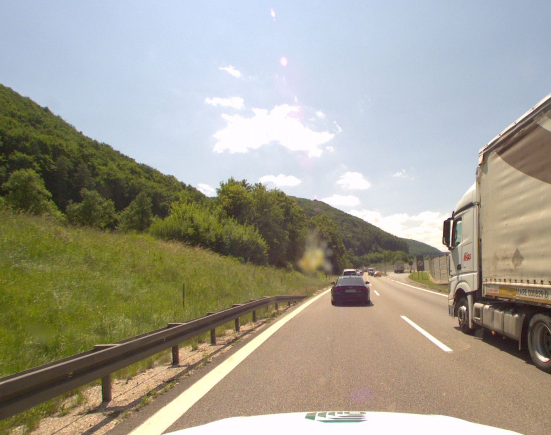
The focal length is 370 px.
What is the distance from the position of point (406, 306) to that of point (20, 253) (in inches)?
543

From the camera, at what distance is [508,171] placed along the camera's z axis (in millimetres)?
6274

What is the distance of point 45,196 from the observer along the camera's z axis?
7402cm

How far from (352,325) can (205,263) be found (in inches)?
567

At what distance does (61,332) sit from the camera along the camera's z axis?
304 inches

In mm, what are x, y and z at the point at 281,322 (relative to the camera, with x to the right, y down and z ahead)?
(241, 3268, 11532)

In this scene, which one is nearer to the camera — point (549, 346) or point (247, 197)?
point (549, 346)

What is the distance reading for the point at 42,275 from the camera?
35.5ft

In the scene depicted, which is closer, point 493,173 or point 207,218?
point 493,173

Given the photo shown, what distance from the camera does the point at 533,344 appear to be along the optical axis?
528cm

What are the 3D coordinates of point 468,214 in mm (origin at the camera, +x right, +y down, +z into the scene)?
(4654, -101, 8501)

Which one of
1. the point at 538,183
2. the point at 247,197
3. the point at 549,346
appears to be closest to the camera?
the point at 549,346

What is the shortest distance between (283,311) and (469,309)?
8.18m

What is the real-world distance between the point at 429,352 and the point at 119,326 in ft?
24.7

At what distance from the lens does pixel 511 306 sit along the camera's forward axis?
6.45 meters

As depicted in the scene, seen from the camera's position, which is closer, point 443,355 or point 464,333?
point 443,355

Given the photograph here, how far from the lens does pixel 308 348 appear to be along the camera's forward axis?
7.39 m

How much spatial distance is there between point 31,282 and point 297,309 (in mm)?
9145

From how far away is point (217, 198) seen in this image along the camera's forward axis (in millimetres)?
58705

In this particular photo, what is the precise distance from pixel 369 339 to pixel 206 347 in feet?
11.9

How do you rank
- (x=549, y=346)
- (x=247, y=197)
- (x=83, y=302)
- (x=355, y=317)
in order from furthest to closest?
1. (x=247, y=197)
2. (x=355, y=317)
3. (x=83, y=302)
4. (x=549, y=346)

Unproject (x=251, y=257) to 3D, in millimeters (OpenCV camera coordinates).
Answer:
(-2514, 4743, 44264)

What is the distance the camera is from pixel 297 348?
23.9 ft
